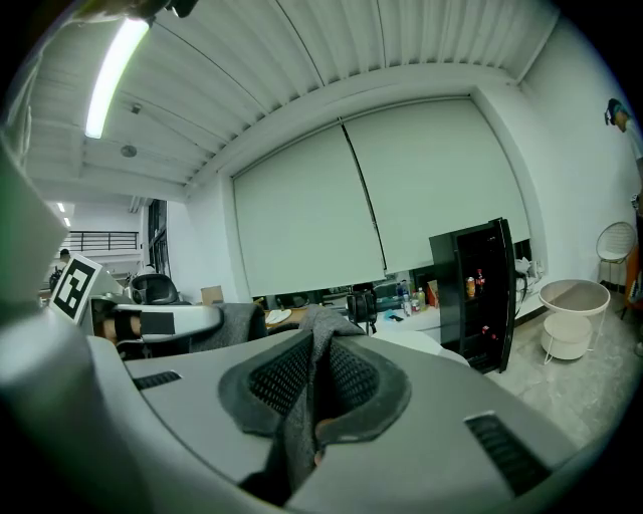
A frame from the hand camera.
> Estimate how far the surface at <435, 263> lies from the surface at <269, 135> in the physical scene. (Unit: cm) Number only.
209.9
> Estimate how far the surface at <379, 323> lies from the surface at <273, 215> in the physical scene. (Unit: cm) Number only.
158.7
> Estimate how far the surface at <403, 131> lies from the surface at <284, 125> in the physical scene. (Unit: cm) Number only.
127.5
> Camera-to-surface at <296, 317> range, in cm? Number only.
108.8
> Give me the depth of the surface at <269, 135>. (Unit: cm) Number only.
145.9
